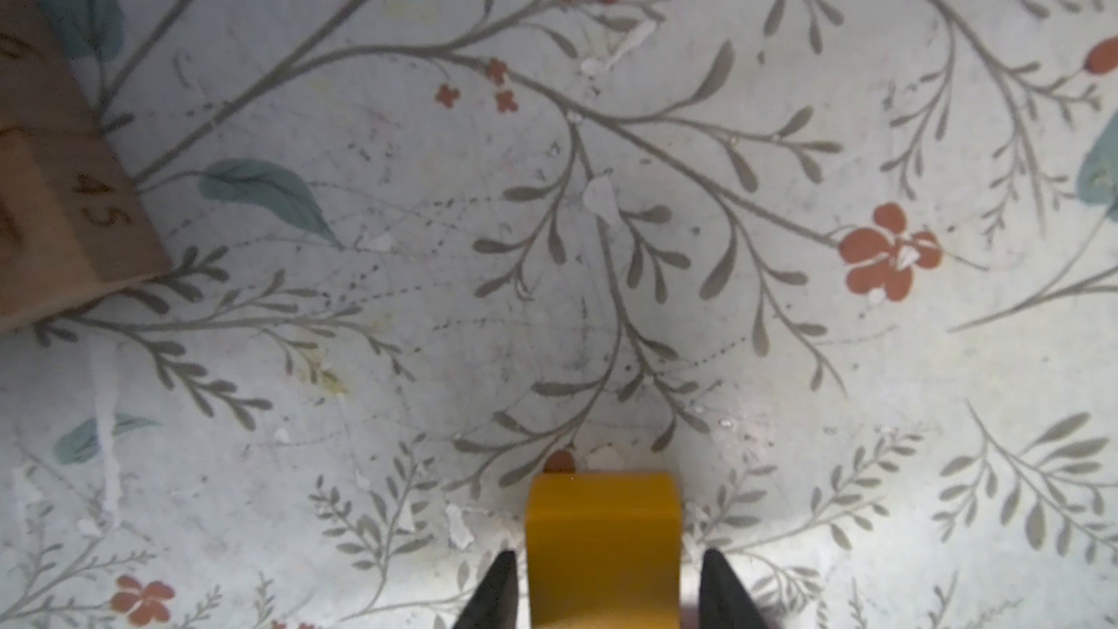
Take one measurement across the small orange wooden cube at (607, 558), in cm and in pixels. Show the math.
Real span ≈ 3.0 cm
Edge pixels: (527, 557), (680, 559)
Apparent span = √((680 - 527)² + (559 - 557)²) = 153 px
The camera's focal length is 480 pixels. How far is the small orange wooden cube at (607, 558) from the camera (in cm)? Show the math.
Distance = focal length · real span / apparent span = 480 · 3.0 / 153 = 9.4 cm
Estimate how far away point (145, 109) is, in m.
0.088
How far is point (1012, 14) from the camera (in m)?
0.085
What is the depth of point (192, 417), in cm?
10.1
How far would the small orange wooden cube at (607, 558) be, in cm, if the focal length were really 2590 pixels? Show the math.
Distance = focal length · real span / apparent span = 2590 · 3.0 / 153 = 50.8 cm
